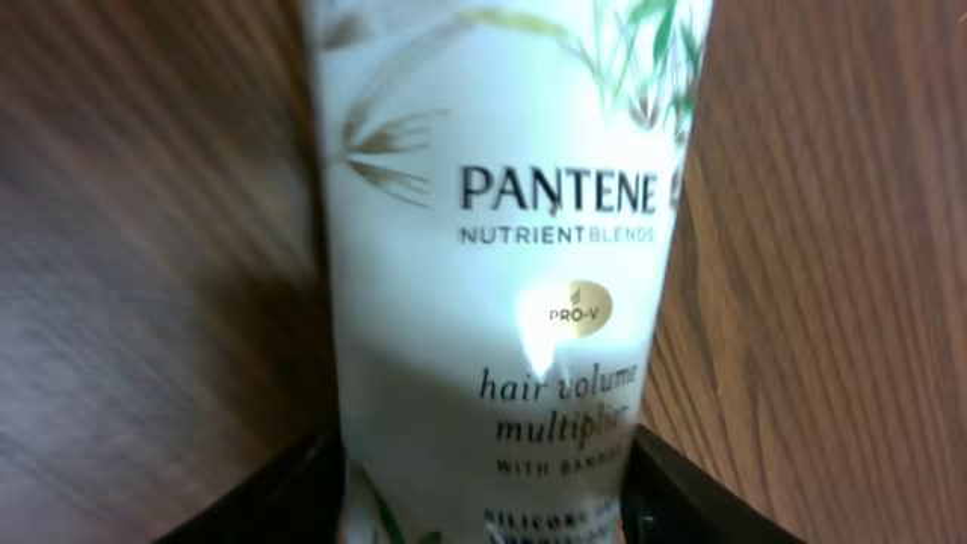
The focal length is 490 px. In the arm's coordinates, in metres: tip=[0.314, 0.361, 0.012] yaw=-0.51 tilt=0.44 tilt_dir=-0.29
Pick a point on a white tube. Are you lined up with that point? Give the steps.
White tube: at (508, 106)
Where the gripper would land: (478, 449)
Offset right in the picture ~ -0.003 m
Offset up in the picture ~ 0.064 m
Picture right, in the arm's axes = (cos(yaw), sin(yaw)) = (cos(-0.51), sin(-0.51)) = (0.873, -0.488)
Picture up, in the arm's axes = (-sin(yaw), cos(yaw)) = (0.488, 0.873)
Move = offset right * picture right + offset up * picture up = -0.003 * (0.873, -0.488) + 0.064 * (0.488, 0.873) = (0.029, 0.057) m
Goal = tip + move = (0.314, 0.361) + (0.029, 0.057) = (0.343, 0.418) m
Length of the move = sqrt(0.029**2 + 0.057**2) = 0.064 m
Lined up (within 0.02 m)? 0.064 >= 0.02, so no
